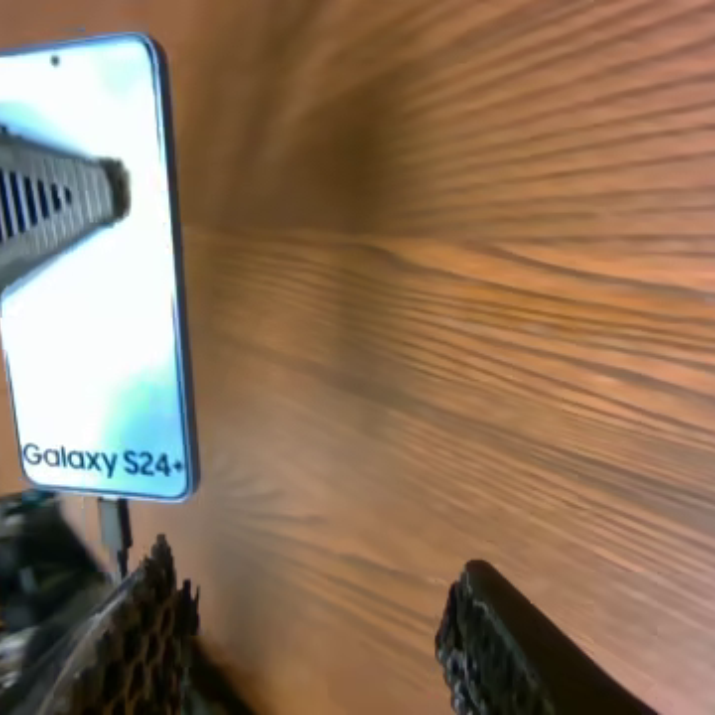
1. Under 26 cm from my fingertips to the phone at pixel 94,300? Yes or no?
Yes
